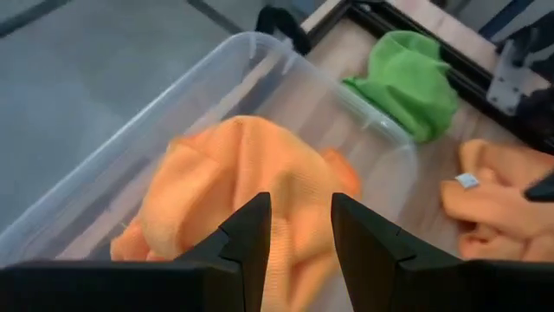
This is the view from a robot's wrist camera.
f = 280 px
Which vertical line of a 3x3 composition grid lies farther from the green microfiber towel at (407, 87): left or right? left
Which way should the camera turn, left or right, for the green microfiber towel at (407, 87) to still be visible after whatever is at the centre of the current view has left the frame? right
